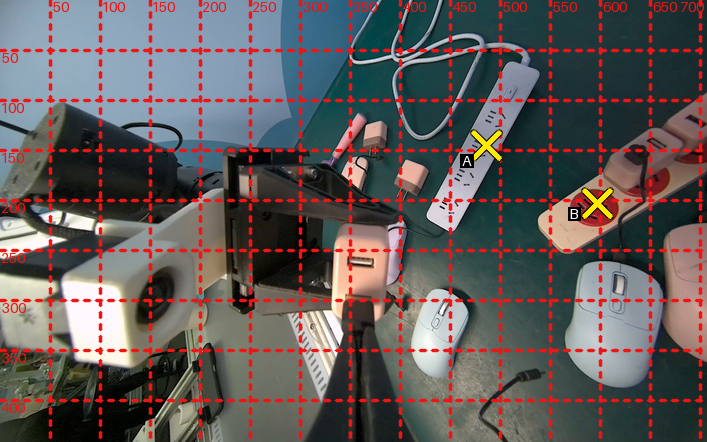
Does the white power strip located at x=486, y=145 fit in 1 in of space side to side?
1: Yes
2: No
2
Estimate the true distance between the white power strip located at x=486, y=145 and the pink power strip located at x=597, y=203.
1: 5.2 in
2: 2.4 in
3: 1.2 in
1
